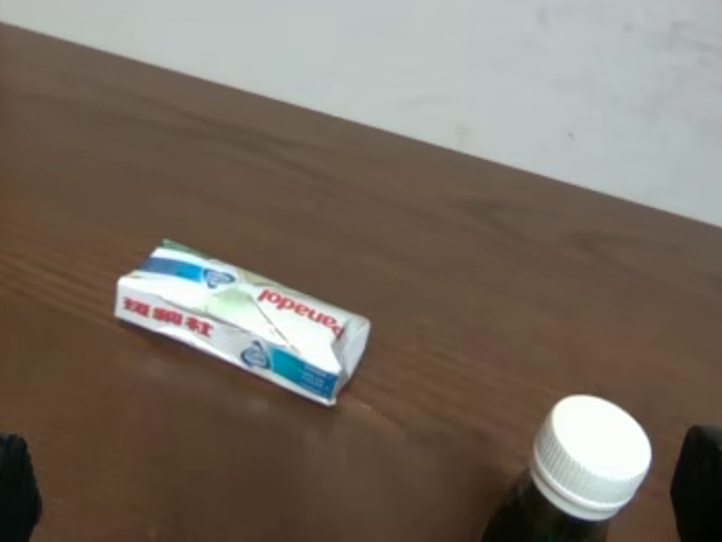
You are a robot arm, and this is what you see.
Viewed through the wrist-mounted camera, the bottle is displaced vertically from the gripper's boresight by 3.6 inches down.
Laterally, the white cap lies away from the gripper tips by 2.7 inches right.
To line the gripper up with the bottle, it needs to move 2.3 inches right.
